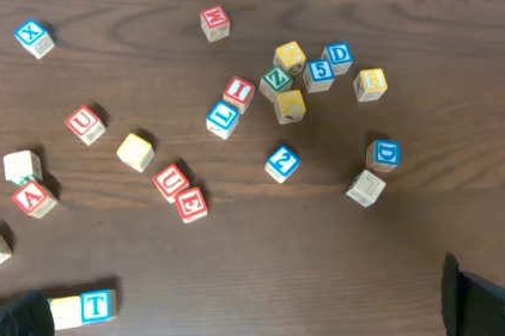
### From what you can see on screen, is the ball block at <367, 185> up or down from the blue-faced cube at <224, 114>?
down

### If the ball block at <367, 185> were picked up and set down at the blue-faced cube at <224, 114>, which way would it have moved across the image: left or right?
left

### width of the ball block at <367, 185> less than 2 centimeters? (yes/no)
no

